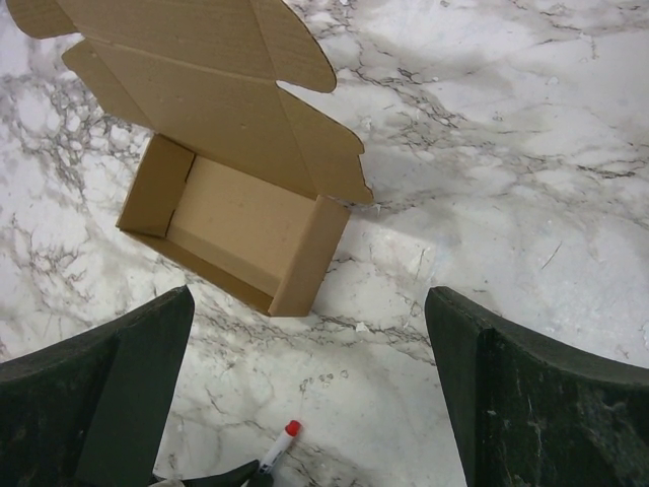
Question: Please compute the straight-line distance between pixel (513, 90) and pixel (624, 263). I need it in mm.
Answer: Close to 134 mm.

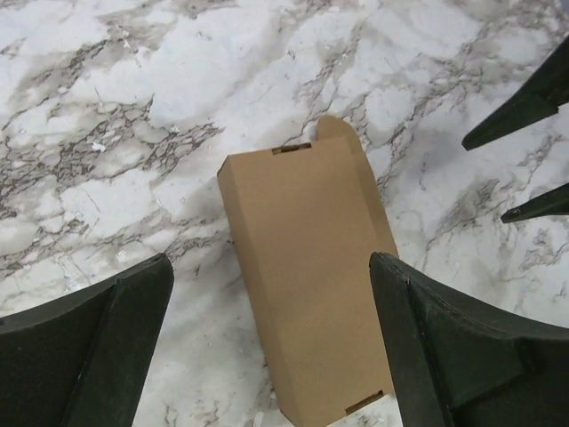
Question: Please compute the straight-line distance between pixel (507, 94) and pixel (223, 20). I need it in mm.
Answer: Close to 344 mm.

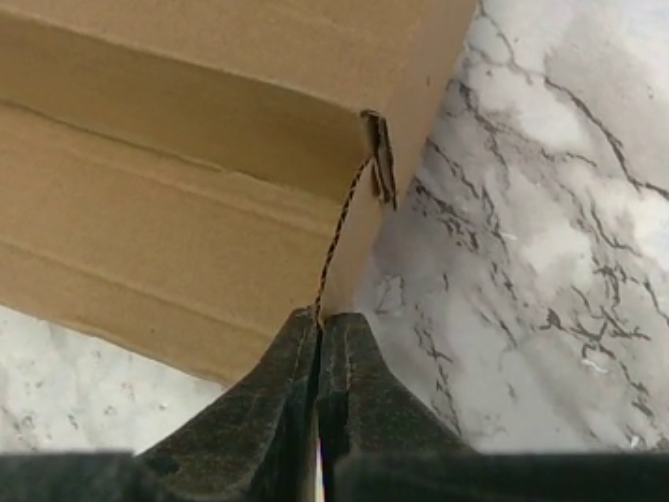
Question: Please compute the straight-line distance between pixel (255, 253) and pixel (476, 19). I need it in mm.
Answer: Close to 86 mm.

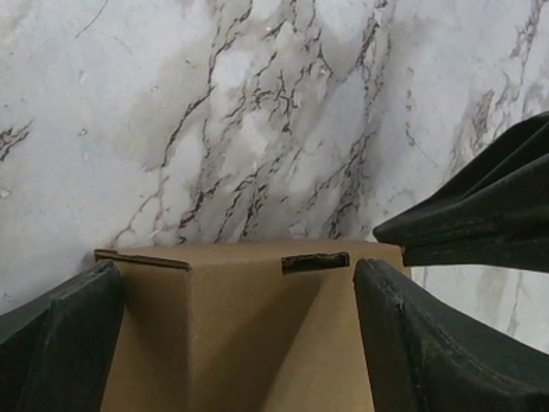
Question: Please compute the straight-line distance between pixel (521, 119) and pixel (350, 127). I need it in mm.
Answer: Close to 202 mm.

